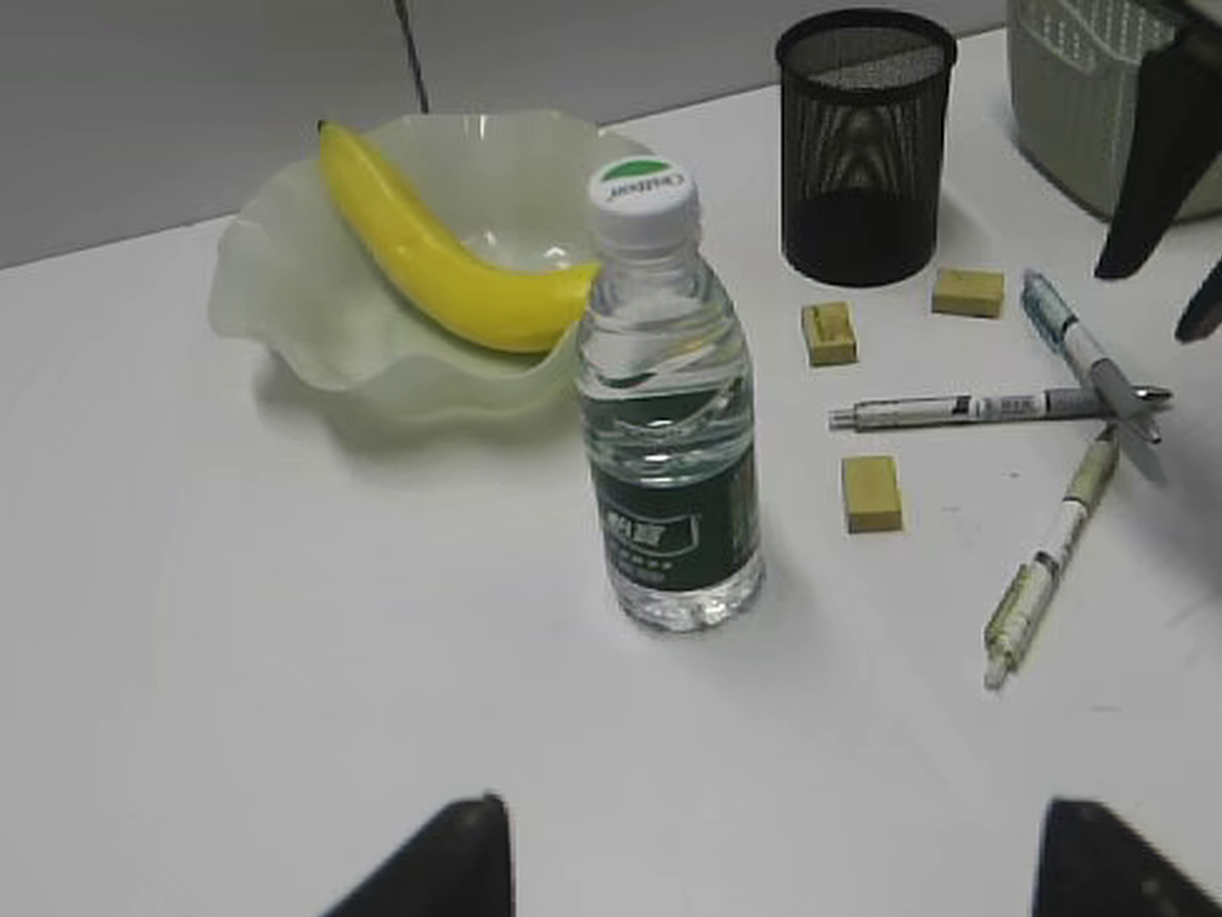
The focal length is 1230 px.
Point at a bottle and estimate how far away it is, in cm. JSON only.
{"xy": [667, 364], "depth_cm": 36.6}
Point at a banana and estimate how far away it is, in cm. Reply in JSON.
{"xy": [494, 306], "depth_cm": 54.9}
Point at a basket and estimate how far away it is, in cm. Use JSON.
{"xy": [1078, 51], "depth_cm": 58.6}
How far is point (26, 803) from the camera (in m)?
0.417
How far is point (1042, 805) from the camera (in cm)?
39.9
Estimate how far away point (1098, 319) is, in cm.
57.3
